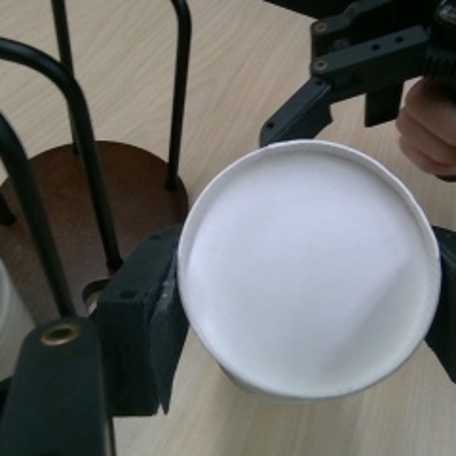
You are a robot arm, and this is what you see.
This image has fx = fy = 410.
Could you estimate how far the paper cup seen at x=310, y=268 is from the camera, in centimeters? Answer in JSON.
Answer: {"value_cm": 8.2}
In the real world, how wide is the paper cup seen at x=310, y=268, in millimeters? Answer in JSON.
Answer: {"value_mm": 50}
